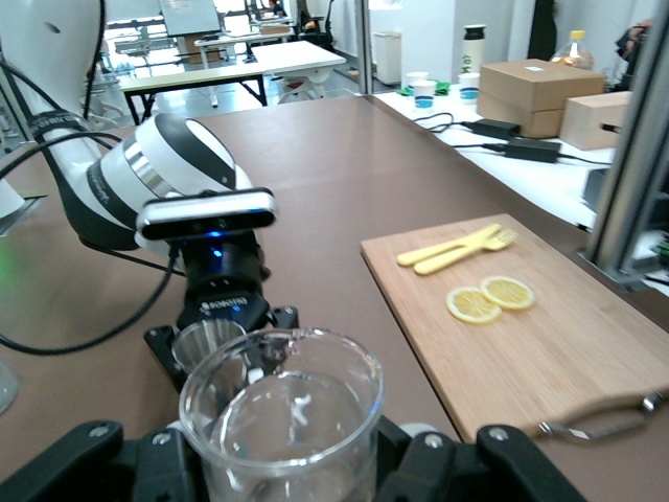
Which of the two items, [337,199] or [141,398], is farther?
[337,199]

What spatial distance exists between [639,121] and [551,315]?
8.49 inches

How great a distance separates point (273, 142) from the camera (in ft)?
3.578

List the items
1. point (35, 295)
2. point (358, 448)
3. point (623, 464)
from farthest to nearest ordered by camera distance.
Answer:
1. point (35, 295)
2. point (623, 464)
3. point (358, 448)

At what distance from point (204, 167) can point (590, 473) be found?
0.446m

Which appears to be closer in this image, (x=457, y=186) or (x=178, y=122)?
(x=178, y=122)

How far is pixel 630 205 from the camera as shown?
0.445 meters

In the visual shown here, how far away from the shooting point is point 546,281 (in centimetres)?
47.4

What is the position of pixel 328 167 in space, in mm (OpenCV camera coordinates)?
(-19, -187, 894)

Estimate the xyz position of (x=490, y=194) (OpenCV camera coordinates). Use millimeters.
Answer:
(275, -105, 722)

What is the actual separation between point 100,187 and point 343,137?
735mm

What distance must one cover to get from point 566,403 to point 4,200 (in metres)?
1.014

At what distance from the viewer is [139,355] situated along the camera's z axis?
0.456 m

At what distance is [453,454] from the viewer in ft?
0.341

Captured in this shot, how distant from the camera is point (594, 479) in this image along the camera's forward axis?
11.91 inches

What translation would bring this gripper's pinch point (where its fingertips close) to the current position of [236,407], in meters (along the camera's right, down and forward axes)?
(-0.023, -0.007, -0.027)

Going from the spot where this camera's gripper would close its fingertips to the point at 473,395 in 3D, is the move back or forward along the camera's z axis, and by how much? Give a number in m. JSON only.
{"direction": "forward", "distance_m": 0.190}

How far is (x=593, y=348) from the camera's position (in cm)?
38.6

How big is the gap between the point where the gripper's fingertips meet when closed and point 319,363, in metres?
0.019

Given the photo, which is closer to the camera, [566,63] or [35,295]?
[35,295]

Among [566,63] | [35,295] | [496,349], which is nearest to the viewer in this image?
[496,349]

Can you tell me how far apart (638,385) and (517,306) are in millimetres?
124

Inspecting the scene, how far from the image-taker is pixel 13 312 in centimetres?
54.4

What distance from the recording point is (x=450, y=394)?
35.7 cm

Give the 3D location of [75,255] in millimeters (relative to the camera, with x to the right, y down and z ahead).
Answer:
(-431, 5, 661)

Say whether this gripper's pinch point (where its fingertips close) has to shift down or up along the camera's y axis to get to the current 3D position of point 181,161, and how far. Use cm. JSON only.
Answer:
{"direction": "up", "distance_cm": 15.6}

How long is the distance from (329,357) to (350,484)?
0.068 meters
